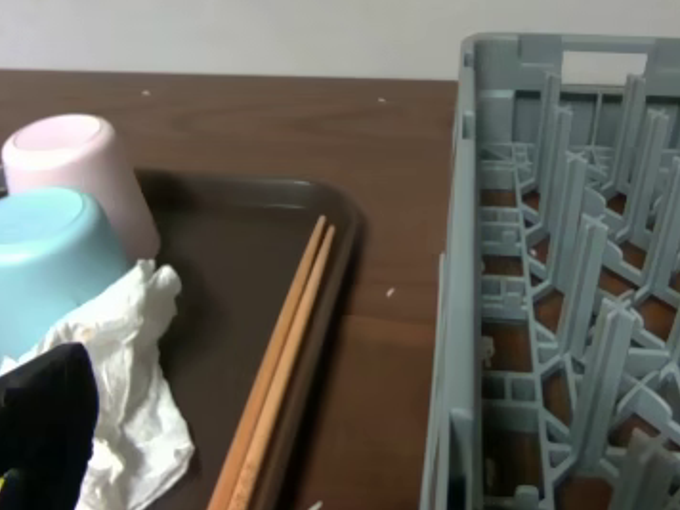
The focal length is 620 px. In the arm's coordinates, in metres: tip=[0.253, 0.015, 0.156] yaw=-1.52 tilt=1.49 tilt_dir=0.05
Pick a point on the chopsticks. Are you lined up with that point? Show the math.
Chopsticks: pixel (283, 352)
Where the gripper would land if it went straight down: below the image
Offset right in the image ≈ -0.066 m
Offset up in the image ≈ 0.152 m
Image right, in the arm's axes = (cos(yaw), sin(yaw)) = (cos(-1.52), sin(-1.52)) = (0.051, -0.999)
Image up, in the arm's axes = (-sin(yaw), cos(yaw)) = (0.999, 0.051)
Move = offset right * image right + offset up * image up = -0.066 * (0.051, -0.999) + 0.152 * (0.999, 0.051) = (0.148, 0.074) m
New position = tip + move = (0.253, 0.015) + (0.148, 0.074) = (0.401, 0.089) m
Distance to move = sqrt(0.148^2 + 0.074^2) = 0.165 m
Lined up (within 0.02 m)? 0.165 >= 0.02, so no
